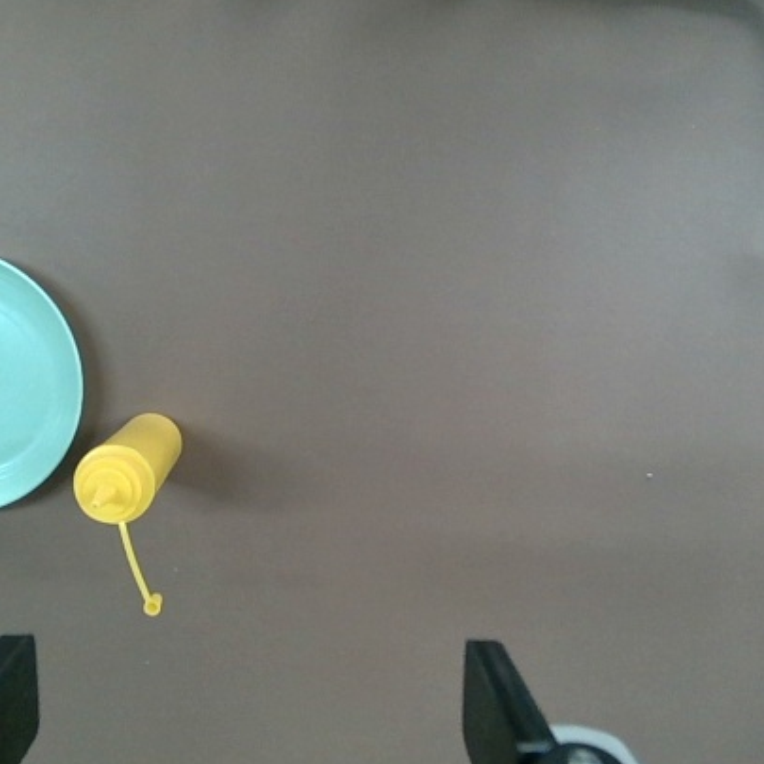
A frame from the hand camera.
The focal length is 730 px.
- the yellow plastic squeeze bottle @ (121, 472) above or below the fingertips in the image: Above.
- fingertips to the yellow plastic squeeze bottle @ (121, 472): 27.6 centimetres.
